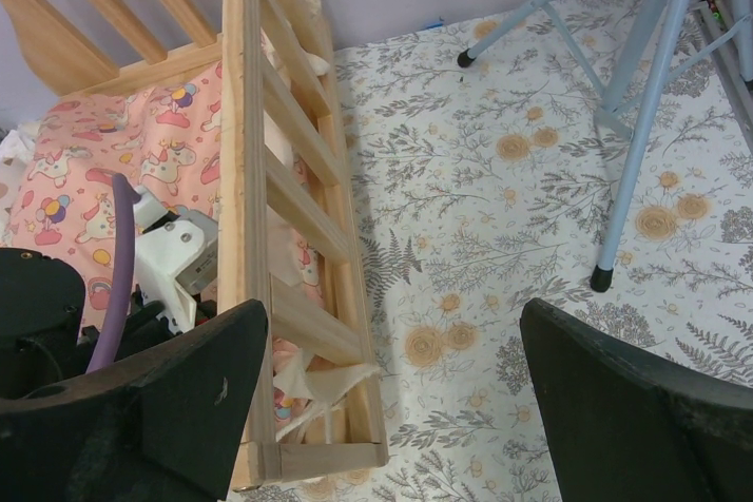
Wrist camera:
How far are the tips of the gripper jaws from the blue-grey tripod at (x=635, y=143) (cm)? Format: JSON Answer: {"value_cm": 34.0}
